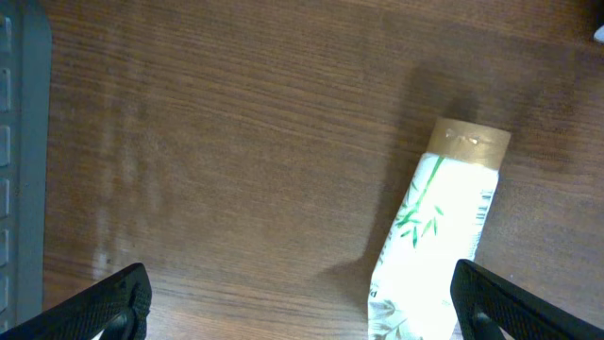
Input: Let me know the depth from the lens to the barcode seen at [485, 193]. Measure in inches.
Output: 8
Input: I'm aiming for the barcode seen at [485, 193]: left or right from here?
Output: right
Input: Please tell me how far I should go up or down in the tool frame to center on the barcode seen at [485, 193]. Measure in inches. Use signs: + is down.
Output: 1
